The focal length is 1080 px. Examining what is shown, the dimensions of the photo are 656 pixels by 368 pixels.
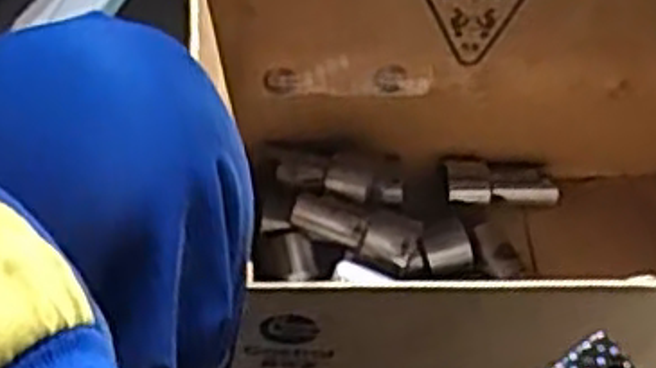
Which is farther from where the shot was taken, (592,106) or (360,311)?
(592,106)

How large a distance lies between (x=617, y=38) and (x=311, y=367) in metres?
0.30

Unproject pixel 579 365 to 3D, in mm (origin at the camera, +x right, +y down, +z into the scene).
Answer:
(91, 66, 397)

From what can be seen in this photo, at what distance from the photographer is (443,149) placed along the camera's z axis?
84.9 cm

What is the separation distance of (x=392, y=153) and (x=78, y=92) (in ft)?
1.68

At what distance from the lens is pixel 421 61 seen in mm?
732

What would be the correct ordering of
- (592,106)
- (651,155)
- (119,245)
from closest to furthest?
(119,245), (592,106), (651,155)

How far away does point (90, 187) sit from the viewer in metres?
0.34

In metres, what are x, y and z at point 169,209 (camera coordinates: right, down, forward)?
(-0.051, 0.008, 0.342)

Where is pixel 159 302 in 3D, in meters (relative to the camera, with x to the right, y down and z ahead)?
(-0.054, 0.038, 0.341)

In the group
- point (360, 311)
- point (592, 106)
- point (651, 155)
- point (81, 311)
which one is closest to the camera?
point (81, 311)

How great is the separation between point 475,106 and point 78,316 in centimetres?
56.4

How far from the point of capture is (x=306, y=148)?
2.743 ft

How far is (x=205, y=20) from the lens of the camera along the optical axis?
2.333 ft

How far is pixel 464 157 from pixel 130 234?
0.55m

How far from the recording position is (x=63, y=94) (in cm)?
35.6

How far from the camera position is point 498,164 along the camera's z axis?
0.87m

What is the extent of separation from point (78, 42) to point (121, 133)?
4.0cm

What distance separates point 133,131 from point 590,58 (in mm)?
450

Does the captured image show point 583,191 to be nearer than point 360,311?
No

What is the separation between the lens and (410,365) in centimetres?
59.7

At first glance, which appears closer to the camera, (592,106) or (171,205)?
(171,205)

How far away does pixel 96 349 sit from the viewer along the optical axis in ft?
0.84
